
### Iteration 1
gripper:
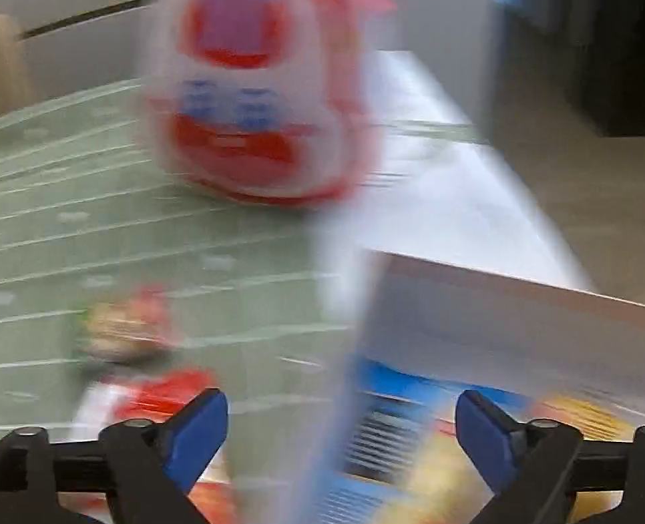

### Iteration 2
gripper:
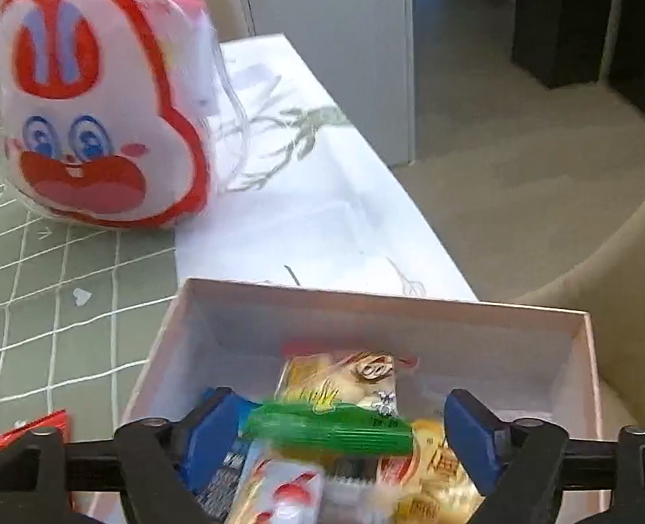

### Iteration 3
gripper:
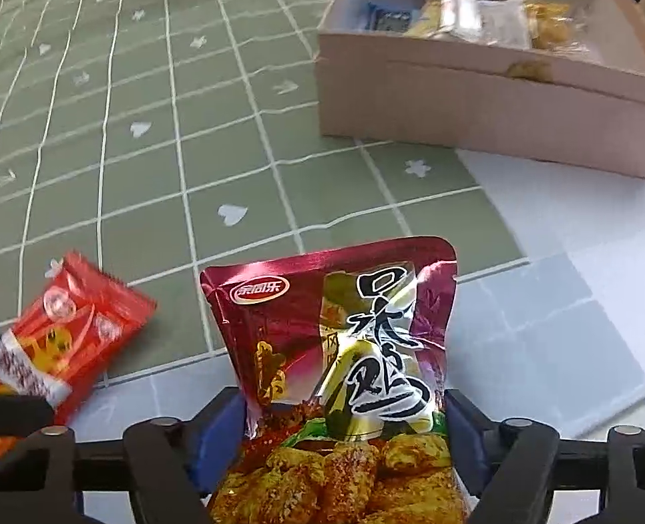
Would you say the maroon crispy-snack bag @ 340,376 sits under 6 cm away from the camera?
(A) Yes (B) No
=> B
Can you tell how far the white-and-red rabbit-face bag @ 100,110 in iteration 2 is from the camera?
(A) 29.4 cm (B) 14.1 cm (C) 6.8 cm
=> A
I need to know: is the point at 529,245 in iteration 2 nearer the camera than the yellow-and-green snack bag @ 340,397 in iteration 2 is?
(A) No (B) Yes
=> A
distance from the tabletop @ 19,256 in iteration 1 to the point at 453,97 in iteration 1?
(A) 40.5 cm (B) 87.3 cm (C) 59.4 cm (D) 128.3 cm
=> D
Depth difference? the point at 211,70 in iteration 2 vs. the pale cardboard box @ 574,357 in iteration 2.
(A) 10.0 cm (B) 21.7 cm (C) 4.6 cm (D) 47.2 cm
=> A
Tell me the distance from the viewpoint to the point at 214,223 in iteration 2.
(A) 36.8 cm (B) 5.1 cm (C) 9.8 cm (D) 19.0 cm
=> A
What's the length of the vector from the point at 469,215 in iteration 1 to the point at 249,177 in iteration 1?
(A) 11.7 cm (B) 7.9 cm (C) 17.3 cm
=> C
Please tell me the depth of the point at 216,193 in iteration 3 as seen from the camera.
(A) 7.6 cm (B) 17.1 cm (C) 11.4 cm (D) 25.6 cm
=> D
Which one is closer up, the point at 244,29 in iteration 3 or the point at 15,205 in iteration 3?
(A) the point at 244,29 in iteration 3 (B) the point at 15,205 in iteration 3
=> B
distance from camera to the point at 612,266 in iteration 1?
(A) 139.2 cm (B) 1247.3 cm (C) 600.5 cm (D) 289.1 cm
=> A
